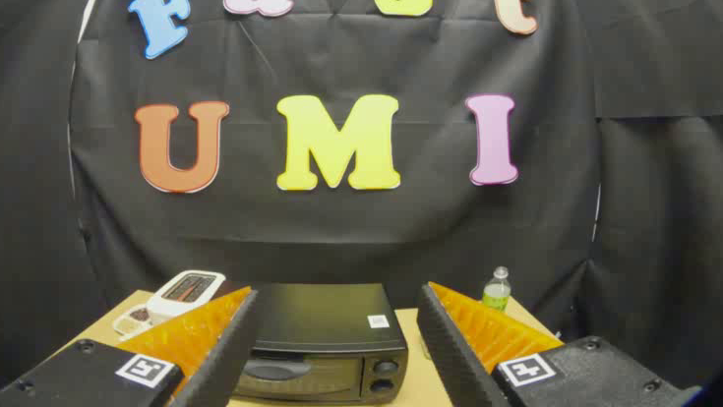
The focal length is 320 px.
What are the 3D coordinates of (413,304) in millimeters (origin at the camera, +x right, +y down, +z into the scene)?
(170, 378, 972)

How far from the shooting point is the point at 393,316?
53.0 cm

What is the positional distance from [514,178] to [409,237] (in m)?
0.40

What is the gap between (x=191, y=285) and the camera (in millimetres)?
631

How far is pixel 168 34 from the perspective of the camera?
2.445 feet

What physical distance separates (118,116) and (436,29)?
1091 millimetres

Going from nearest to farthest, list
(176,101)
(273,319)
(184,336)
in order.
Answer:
(184,336) → (273,319) → (176,101)

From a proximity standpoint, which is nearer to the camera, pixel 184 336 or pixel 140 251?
pixel 184 336

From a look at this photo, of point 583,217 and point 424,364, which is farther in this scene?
point 583,217

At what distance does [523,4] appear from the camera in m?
0.81

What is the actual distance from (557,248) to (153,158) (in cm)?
139.6

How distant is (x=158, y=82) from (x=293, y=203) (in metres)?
0.63

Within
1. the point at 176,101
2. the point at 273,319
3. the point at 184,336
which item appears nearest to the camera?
the point at 184,336

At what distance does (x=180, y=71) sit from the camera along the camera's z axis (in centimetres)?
78.4

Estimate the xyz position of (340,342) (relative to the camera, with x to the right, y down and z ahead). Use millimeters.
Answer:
(-28, 246, 440)

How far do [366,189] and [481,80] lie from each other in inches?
21.10

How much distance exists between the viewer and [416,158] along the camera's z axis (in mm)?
900

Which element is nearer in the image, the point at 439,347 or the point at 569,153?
the point at 439,347

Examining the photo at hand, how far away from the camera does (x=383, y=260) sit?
3.065ft

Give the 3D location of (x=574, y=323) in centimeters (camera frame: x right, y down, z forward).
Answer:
(90.0, 61.8, 100.8)

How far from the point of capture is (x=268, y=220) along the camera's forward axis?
88.8cm

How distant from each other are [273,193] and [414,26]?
0.73 m

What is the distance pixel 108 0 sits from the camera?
65.8cm
